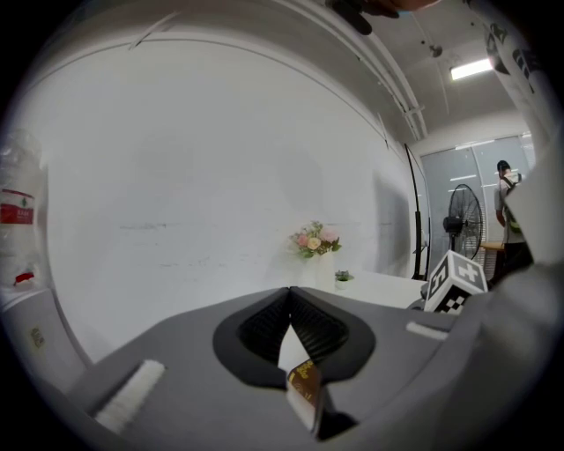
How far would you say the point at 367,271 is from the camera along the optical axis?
2.749 feet

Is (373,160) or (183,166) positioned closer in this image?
(183,166)

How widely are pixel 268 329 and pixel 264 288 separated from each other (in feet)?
1.392

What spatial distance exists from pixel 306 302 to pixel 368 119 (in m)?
1.895

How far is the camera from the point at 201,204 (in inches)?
14.76

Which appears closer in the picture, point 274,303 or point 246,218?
point 274,303

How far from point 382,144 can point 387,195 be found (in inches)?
27.53

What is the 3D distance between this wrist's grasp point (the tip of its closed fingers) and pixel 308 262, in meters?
0.485

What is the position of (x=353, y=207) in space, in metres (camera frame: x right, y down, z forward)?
(0.437, -0.105, 0.767)

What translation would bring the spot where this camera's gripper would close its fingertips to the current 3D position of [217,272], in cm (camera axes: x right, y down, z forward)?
(-22.1, 10.3, 27.7)

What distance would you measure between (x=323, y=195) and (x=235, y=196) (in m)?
0.419

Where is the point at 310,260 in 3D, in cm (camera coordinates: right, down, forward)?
(12.1, 16.1, 57.4)

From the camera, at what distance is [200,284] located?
1.169 ft

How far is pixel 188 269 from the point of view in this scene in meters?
0.343

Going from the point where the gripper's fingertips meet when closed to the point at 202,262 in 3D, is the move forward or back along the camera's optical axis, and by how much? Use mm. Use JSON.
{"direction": "forward", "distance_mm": 257}

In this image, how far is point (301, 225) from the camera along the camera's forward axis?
558mm

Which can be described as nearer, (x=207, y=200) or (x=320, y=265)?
(x=207, y=200)

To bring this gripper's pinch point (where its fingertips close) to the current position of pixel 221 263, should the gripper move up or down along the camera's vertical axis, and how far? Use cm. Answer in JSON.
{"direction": "down", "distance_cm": 7.5}

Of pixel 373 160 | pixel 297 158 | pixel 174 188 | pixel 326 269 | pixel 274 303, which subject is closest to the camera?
pixel 274 303

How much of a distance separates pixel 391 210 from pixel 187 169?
1649mm

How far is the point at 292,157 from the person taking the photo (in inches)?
21.78

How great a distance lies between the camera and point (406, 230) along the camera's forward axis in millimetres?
1526

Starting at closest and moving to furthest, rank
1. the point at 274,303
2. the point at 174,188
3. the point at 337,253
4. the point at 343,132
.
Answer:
the point at 274,303 → the point at 174,188 → the point at 337,253 → the point at 343,132

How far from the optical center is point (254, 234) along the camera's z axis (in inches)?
17.96

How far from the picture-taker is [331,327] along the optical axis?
62mm

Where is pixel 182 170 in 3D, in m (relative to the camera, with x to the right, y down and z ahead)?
(-0.320, -0.172, 0.346)

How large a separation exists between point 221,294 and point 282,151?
602 mm
